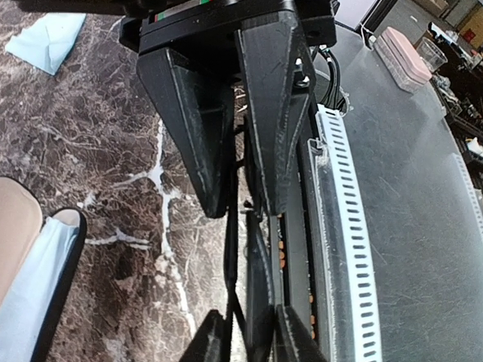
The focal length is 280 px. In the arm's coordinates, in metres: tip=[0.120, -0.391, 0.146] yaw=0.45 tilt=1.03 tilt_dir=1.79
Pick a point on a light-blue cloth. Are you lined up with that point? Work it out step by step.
Light-blue cloth: pixel (43, 44)
Spot straight below the gripper: (251, 319)
Offset right in the picture ≈ -0.236 m
Offset up in the picture ≈ 0.288 m
Picture right, in the arm's axes = (cos(yaw), sin(yaw)) = (cos(0.45), sin(0.45)) = (0.900, 0.435)
Picture up, in the arm's axes = (-sin(yaw), cos(yaw)) = (-0.435, 0.900)
Move = offset right × picture right + offset up × picture up = -0.236 × (0.900, 0.435) + 0.288 × (-0.435, 0.900) = (-0.338, 0.157) m
Goal = tip + move = (0.120, -0.391) + (-0.338, 0.157) = (-0.218, -0.234) m
Distance to move = √((-0.338)² + 0.157²) = 0.373 m
Lined up (within 0.02 m)? 0.373 ≥ 0.02, so no
